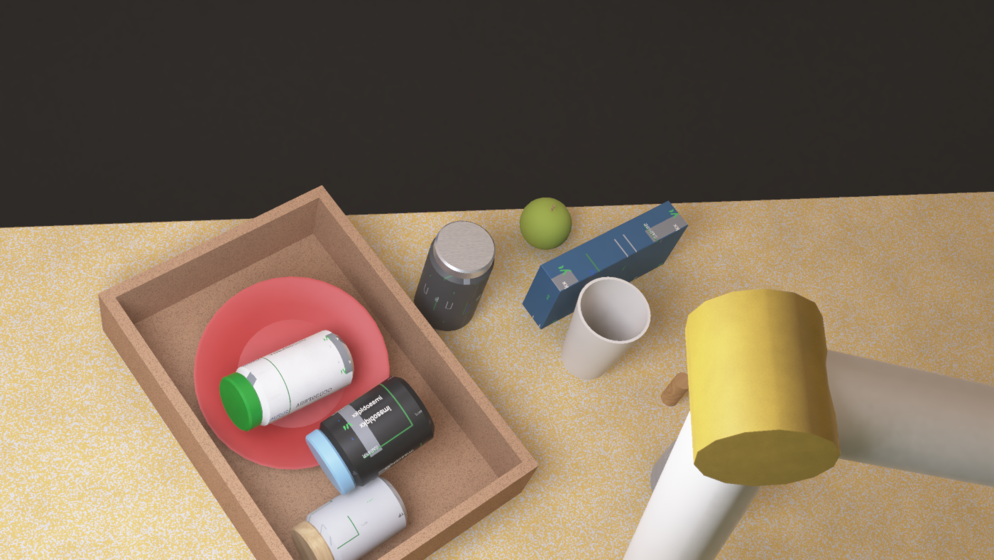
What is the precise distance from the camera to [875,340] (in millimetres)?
1439

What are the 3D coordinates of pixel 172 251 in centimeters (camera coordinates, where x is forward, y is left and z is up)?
(129.7, 34.9, 3.0)

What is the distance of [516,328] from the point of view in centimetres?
134.1

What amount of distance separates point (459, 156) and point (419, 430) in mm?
1166

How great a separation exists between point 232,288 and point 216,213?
81.5 cm

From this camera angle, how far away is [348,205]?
7.001 feet

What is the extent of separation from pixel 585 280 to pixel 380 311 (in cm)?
22.2

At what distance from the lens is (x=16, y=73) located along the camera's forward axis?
2124mm

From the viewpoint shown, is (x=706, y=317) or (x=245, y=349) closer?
(x=706, y=317)

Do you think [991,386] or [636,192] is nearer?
[991,386]

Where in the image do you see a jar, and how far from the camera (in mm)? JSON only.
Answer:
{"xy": [455, 275], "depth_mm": 1220}

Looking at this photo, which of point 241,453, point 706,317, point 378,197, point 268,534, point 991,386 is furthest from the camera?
point 378,197

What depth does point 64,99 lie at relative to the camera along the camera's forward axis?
2118mm

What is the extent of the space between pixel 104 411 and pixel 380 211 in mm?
999

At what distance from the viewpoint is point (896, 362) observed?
143.0cm

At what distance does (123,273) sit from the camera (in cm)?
127.1

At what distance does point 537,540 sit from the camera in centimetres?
122.1

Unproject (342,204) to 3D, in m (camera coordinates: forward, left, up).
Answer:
(2.132, 0.273, 0.134)
